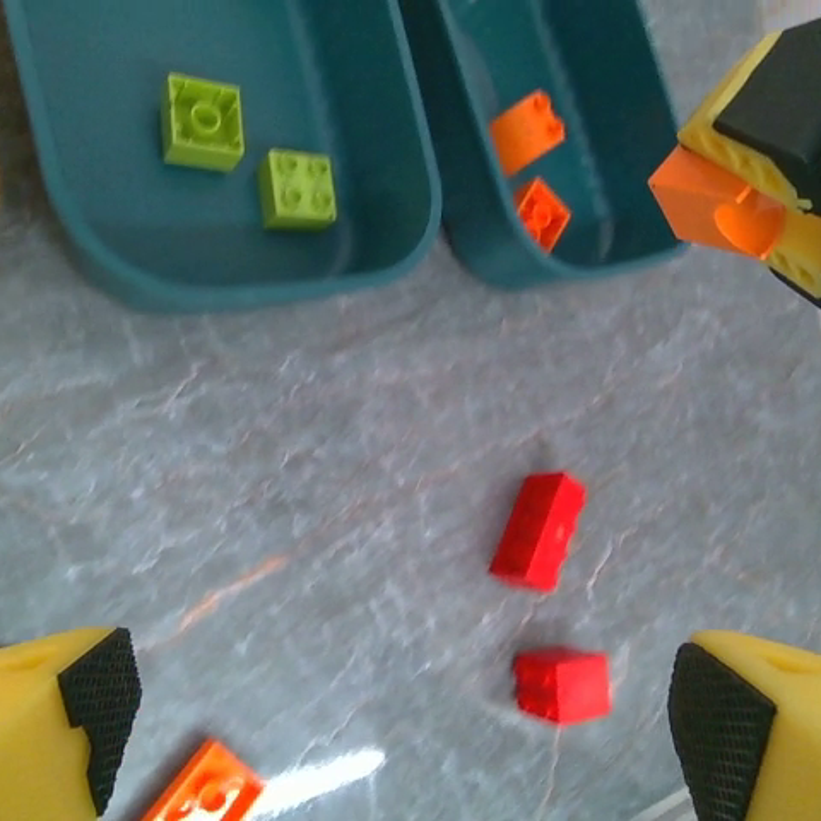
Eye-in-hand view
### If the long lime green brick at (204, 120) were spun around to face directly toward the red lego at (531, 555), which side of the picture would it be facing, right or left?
right

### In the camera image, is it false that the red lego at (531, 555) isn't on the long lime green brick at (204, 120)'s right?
yes

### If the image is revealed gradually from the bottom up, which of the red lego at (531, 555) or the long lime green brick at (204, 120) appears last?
the long lime green brick

